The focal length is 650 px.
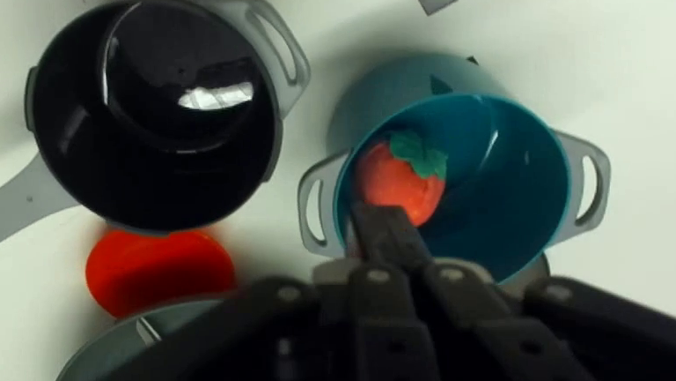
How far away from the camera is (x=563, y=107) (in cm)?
39.6

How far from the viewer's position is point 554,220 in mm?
335

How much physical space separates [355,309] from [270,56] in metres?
0.182

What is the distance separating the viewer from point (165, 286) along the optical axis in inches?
16.30

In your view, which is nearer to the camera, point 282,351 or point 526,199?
point 282,351

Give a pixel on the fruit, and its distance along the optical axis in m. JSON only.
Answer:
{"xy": [395, 185], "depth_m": 0.348}

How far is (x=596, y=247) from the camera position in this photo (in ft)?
1.471

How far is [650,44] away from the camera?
1.256 ft

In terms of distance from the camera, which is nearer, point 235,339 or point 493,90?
point 235,339

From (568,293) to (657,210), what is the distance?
351 mm

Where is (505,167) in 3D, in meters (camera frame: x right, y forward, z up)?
(0.094, 0.383, 0.014)

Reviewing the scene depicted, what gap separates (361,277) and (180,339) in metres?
0.040

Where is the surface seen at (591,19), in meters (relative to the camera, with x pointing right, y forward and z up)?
(0.137, 0.372, 0.094)

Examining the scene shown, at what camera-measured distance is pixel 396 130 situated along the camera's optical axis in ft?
1.191

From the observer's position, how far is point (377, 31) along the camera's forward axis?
0.360 meters

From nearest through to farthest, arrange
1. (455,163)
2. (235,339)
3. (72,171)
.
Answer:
(235,339) → (72,171) → (455,163)

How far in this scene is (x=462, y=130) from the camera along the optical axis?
0.387 m

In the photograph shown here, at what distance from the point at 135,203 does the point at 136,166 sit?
0.035m
